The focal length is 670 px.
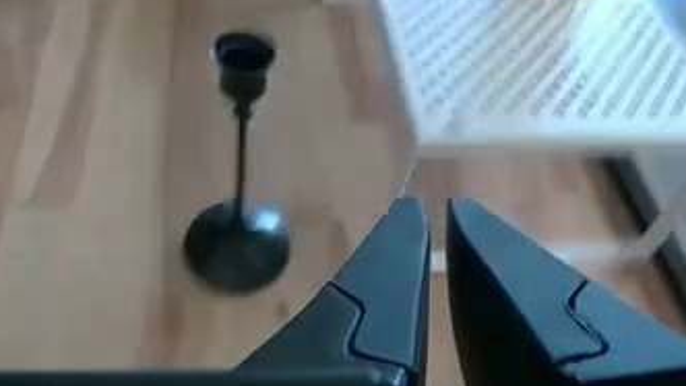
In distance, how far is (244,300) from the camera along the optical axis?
0.432m

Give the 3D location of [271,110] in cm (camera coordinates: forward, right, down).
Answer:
(53.7, -5.6, -6.7)

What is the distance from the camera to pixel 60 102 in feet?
1.677

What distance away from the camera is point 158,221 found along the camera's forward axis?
18.05 inches

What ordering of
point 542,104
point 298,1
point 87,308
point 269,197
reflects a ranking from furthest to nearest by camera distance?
point 298,1 > point 269,197 > point 87,308 > point 542,104

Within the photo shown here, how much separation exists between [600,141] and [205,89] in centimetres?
31.1

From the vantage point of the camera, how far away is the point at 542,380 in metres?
0.066

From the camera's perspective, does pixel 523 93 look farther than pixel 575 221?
No

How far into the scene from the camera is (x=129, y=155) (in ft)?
1.602

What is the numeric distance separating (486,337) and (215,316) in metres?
0.355

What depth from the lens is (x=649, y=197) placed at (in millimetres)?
511

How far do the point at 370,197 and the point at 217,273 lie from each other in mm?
127

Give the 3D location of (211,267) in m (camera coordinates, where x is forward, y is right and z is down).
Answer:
(0.433, -0.081, 0.045)

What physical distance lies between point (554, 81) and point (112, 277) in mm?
296

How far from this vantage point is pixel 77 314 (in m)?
0.412

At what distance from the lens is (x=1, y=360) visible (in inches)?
15.32

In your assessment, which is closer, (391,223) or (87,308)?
(391,223)

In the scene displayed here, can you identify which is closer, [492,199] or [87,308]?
[87,308]

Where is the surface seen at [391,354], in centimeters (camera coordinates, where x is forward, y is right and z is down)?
(6.3, 0.5, 1.4)

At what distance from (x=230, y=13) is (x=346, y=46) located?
0.110 meters

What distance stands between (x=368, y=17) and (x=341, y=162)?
0.625 ft

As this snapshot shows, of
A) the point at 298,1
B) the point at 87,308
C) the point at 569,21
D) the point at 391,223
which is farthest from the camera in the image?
the point at 298,1

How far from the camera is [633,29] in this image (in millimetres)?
447
